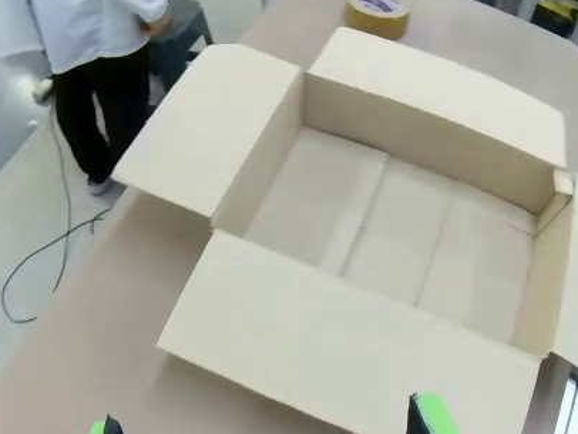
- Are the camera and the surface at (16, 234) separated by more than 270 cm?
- no
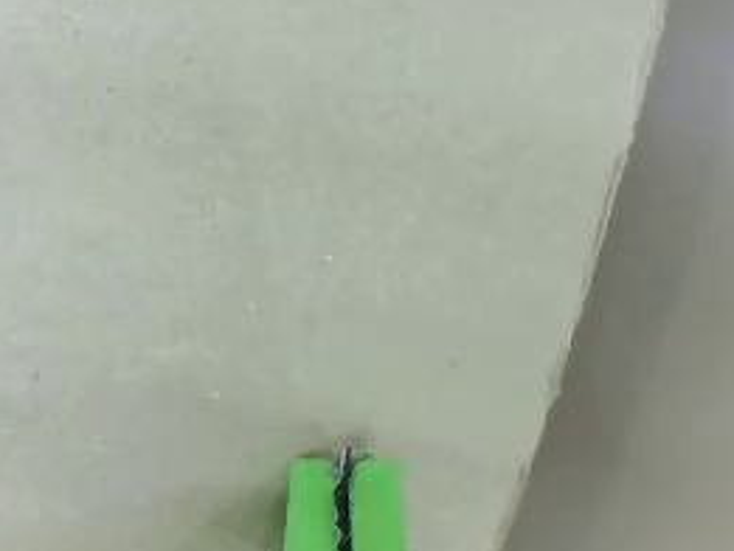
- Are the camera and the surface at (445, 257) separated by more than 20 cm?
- no
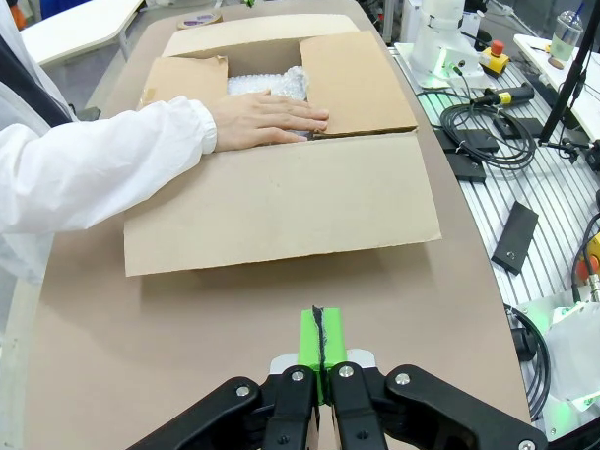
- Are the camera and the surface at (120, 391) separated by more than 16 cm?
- yes
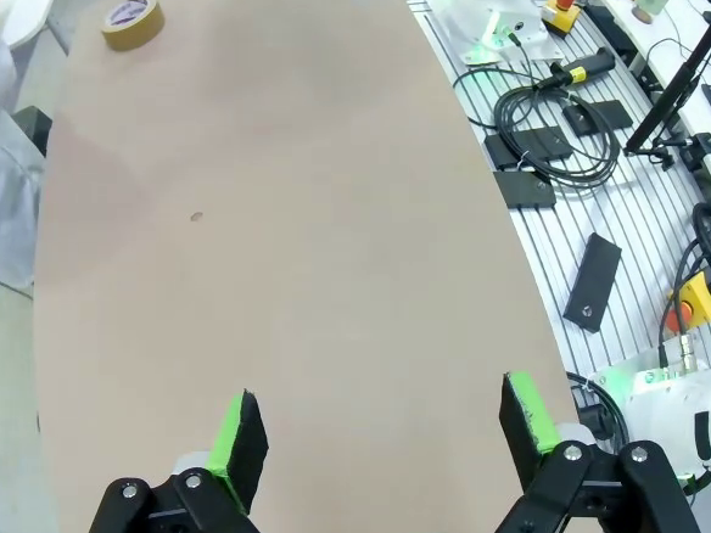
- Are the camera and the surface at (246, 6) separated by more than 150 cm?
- no
